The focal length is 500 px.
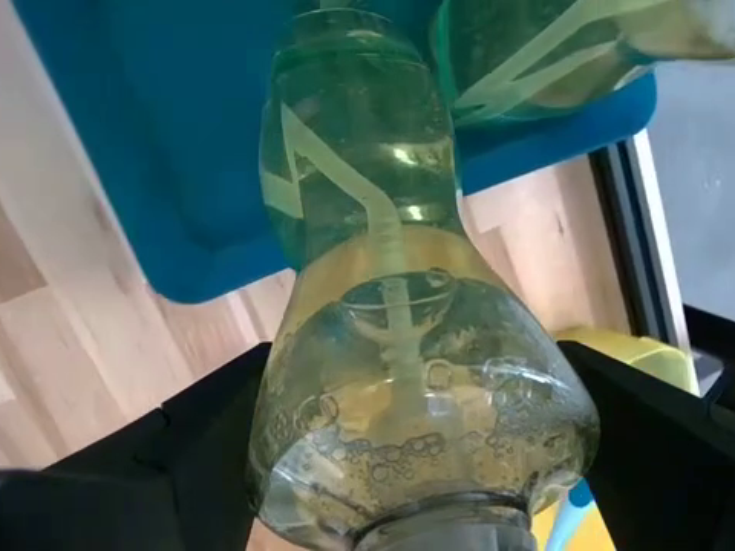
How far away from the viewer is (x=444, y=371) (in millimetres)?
69

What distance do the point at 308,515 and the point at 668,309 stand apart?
1.085 ft

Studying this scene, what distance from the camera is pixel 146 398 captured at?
0.945 feet

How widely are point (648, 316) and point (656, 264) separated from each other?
0.120 ft

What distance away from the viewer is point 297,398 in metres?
0.073

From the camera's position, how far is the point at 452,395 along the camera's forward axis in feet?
0.221

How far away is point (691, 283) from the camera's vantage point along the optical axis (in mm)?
1387

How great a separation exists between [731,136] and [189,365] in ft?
5.128

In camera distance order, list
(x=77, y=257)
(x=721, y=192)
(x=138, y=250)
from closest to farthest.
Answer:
(x=138, y=250) < (x=77, y=257) < (x=721, y=192)

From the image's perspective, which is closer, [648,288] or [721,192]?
[648,288]

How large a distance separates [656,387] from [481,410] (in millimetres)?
34

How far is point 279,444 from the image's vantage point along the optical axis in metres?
0.072

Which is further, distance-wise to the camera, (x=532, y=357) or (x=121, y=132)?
(x=121, y=132)

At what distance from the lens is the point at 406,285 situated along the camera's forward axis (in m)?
0.081

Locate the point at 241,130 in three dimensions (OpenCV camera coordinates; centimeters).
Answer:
(-6.8, -7.8, 26.9)

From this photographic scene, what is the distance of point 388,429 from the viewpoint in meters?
0.067

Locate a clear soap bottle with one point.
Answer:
[400, 352]

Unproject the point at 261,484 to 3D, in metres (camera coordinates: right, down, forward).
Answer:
(-0.016, 0.032, 0.075)
